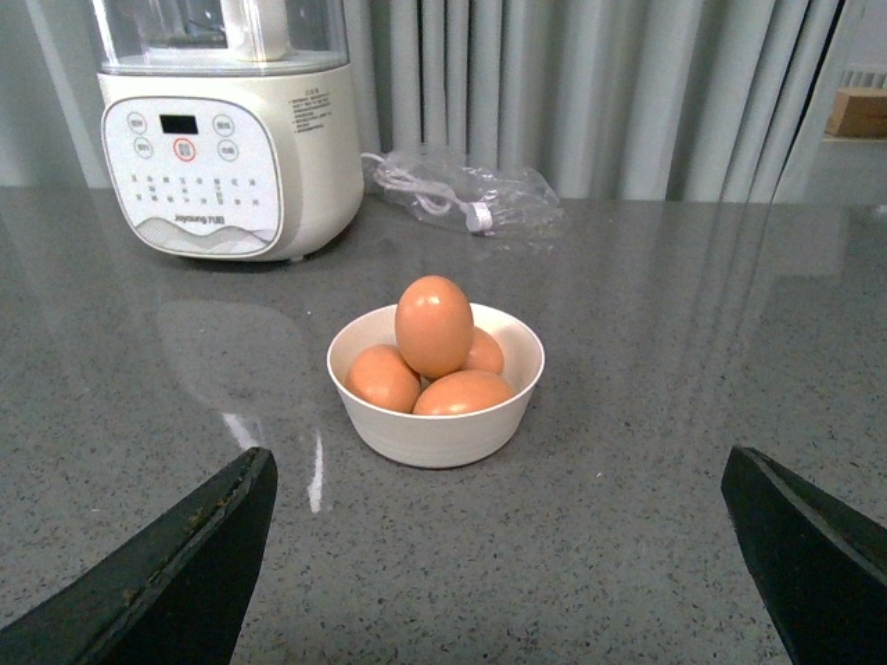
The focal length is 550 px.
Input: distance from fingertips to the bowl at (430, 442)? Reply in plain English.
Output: Distance from the claw tips to the bowl at (430, 442) is estimated at 17.2 cm.
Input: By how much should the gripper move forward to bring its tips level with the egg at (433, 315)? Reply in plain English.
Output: Measured along the approach axis, the fingertips are short of the egg at (433, 315) by 17.4 cm.
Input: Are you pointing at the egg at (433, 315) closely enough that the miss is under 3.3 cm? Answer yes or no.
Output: No
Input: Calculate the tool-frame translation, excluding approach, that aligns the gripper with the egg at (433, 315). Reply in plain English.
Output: To line the gripper up with the egg at (433, 315) in its own frame, it should move 1.4 cm left and 6.1 cm down.
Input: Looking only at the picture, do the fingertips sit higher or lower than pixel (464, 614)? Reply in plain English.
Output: In the picture, the fingertips appear higher than pixel (464, 614).
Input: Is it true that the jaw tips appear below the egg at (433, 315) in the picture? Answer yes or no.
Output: Yes.
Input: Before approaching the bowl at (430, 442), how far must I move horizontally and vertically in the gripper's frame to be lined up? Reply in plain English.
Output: In the tool frame, pointing the fingers straight at the bowl at (430, 442) calls for a shift of 1.5 cm left and 10.9 cm down.
